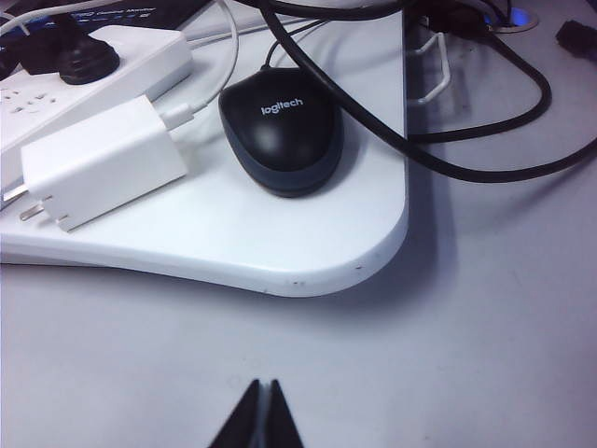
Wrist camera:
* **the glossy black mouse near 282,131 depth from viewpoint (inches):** 7.7
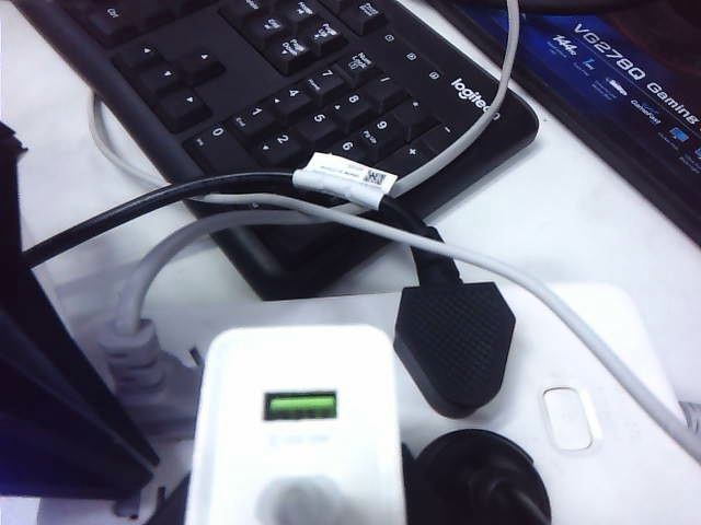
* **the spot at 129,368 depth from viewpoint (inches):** 4.7
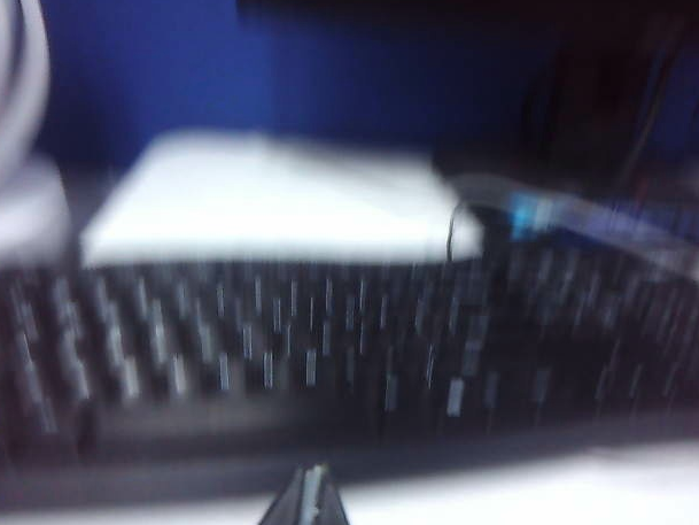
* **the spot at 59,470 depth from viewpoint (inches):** 7.5
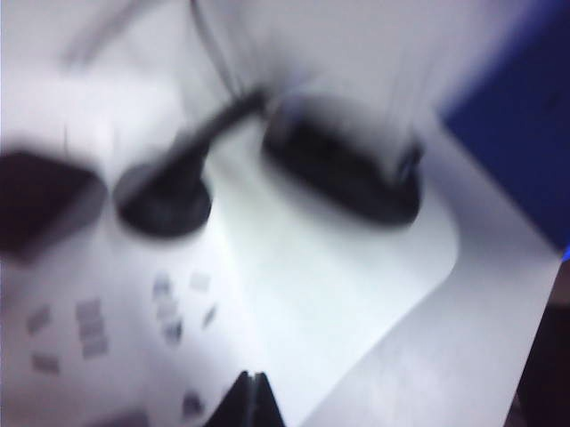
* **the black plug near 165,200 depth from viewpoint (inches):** 6.1
